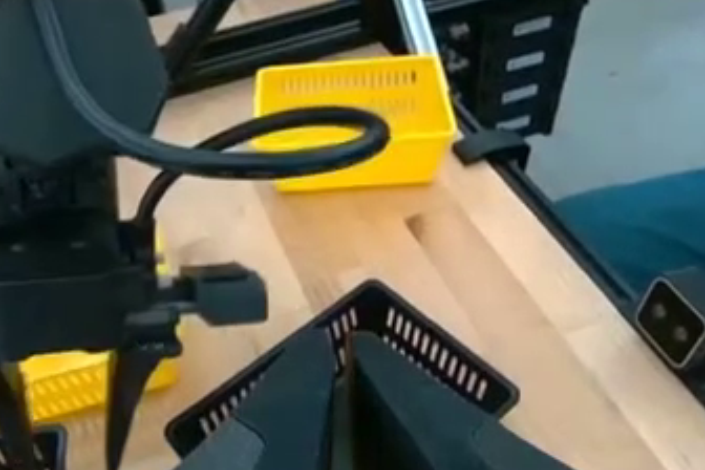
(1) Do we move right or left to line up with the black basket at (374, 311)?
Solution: right
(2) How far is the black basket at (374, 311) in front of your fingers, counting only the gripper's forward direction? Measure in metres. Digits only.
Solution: 0.281
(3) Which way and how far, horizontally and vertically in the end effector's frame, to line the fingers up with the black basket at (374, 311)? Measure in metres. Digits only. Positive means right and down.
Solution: (0.050, 0.120)
